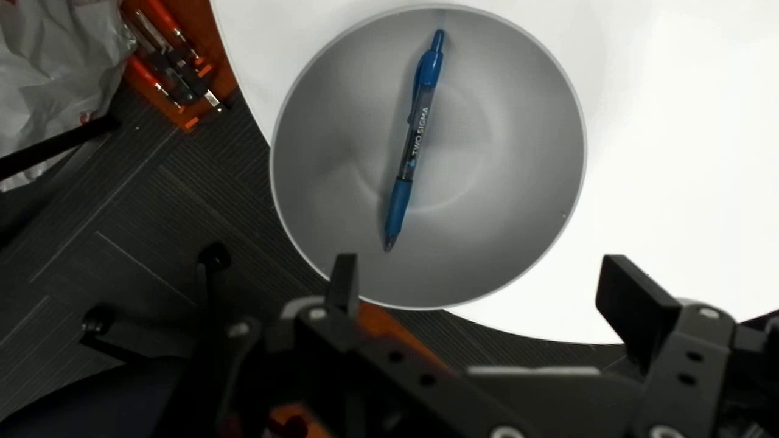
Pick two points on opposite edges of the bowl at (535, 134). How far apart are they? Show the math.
True size ≈ 16.7 cm
Opposite edges: (270, 158), (584, 158)
Apparent size = 584 - 270 = 314 px
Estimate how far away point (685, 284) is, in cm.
36.3
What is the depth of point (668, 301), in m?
0.125
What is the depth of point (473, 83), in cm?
27.5
